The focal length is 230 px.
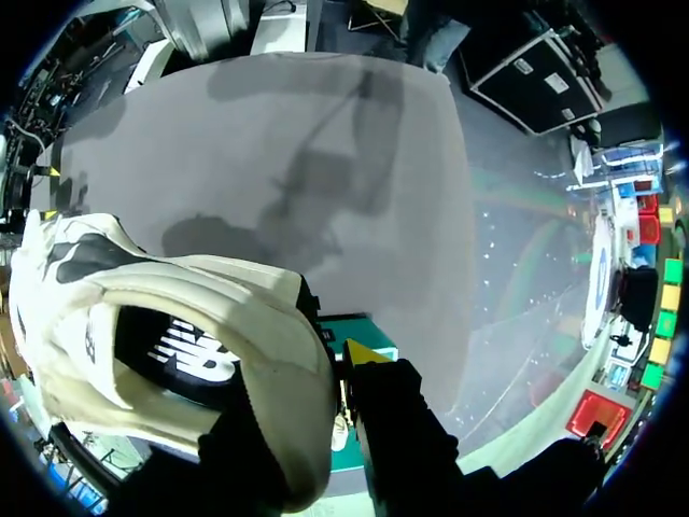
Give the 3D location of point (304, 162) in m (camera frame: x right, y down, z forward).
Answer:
(-0.061, -0.180, 0.400)

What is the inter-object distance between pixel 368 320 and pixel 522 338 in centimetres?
216.6

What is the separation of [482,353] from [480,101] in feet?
6.928

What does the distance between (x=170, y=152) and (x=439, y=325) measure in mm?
711

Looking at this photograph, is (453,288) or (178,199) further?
(453,288)

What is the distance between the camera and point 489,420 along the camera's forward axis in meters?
1.560

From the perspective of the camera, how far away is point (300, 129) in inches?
15.54

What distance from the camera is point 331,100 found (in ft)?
1.311

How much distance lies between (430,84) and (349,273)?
0.534 metres

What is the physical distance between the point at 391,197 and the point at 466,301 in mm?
307

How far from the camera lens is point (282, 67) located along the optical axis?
37.5 cm

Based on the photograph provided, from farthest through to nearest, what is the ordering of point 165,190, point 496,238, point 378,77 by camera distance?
point 496,238 > point 378,77 > point 165,190

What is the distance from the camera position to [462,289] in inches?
18.71

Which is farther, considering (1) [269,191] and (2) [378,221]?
(2) [378,221]

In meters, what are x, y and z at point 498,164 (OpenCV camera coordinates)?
(1.312, -0.756, 1.384)

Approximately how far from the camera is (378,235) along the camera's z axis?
1.415 feet

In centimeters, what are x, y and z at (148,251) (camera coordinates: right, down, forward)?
(-39.2, -1.3, 35.4)

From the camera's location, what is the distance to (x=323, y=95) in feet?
1.299

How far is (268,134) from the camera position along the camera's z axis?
1.263ft

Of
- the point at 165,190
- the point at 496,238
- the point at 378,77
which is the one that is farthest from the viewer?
the point at 496,238

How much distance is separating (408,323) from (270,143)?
0.459 m

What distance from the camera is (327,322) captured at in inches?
16.16

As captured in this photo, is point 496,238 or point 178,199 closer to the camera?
point 178,199
